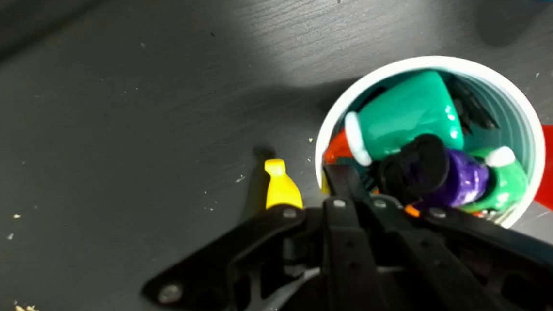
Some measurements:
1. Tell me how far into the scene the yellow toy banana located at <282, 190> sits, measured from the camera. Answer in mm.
270 millimetres
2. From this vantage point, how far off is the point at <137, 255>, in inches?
11.2 inches
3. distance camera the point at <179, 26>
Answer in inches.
9.4 inches
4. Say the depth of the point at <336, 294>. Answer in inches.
3.0 inches
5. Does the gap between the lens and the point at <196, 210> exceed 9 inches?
yes
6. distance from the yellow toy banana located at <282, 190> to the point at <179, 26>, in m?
0.138 metres
